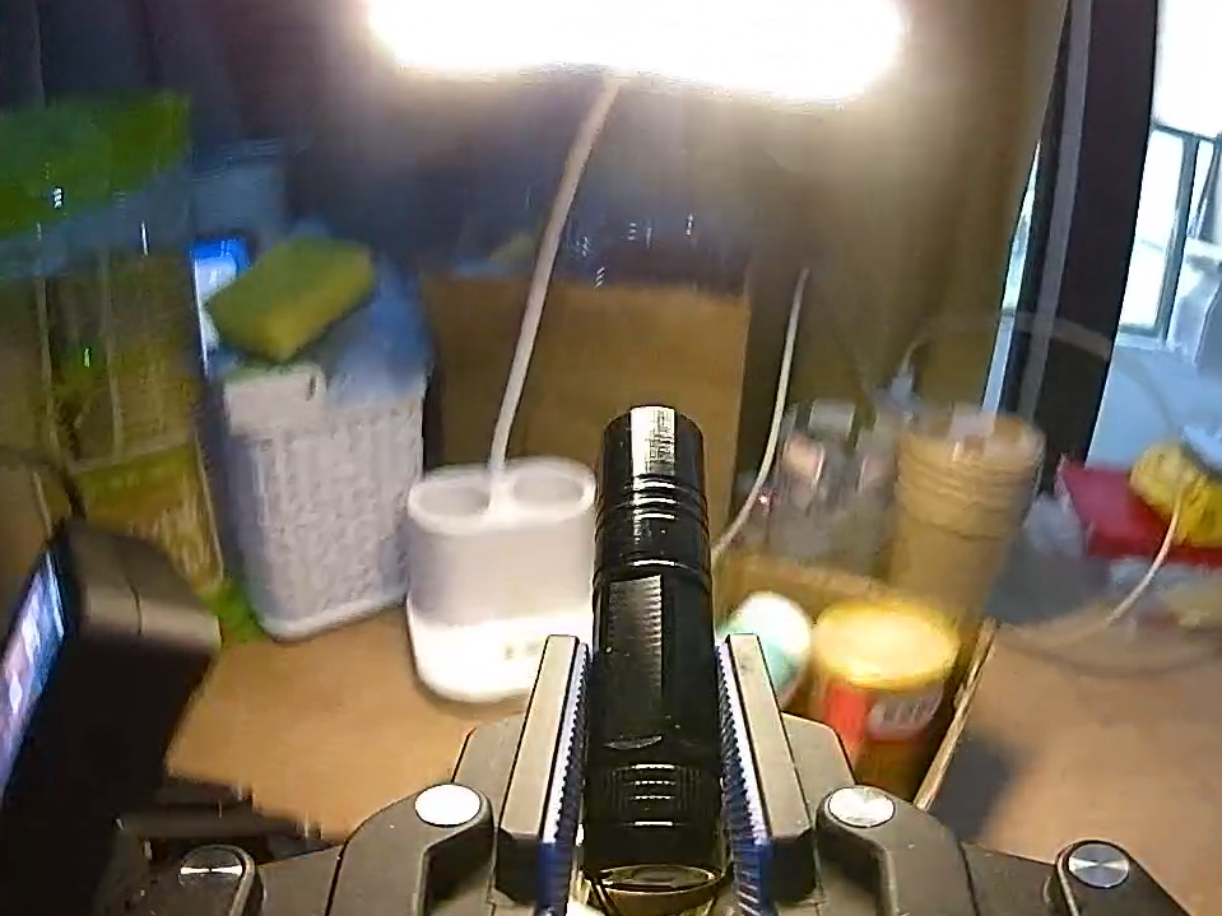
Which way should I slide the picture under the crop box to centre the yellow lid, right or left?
left
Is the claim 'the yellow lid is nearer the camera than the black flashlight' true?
no
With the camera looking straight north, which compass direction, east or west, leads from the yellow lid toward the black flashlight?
west
